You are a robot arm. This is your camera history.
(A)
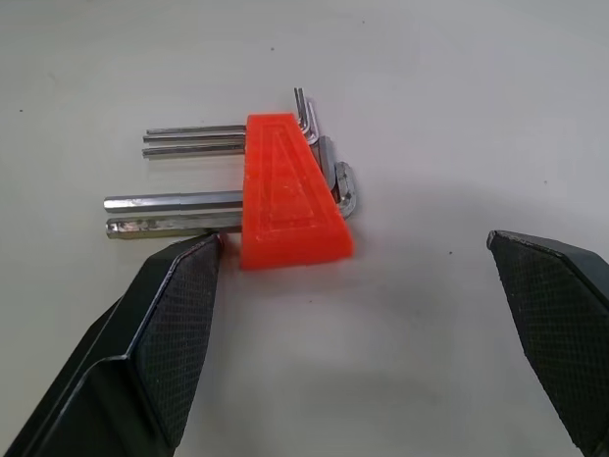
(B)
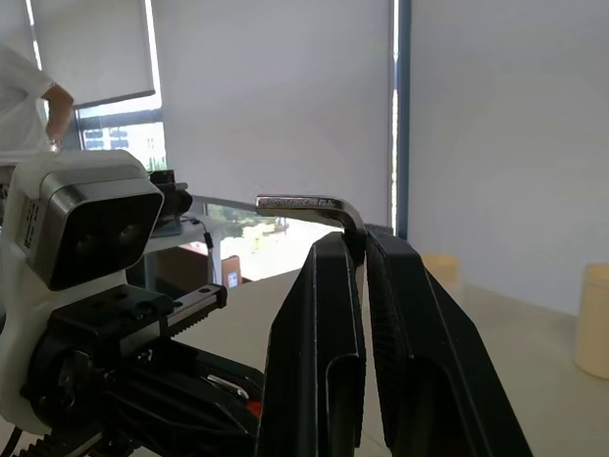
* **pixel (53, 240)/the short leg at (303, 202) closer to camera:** short leg at (303, 202)
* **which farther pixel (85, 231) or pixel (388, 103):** pixel (388, 103)
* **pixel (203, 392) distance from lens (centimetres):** 12
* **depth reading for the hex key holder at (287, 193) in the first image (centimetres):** 11
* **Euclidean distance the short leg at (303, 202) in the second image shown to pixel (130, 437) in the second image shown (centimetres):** 10
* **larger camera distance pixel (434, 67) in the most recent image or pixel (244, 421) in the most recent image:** pixel (434, 67) in the most recent image
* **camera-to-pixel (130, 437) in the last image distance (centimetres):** 13
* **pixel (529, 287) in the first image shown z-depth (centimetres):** 8
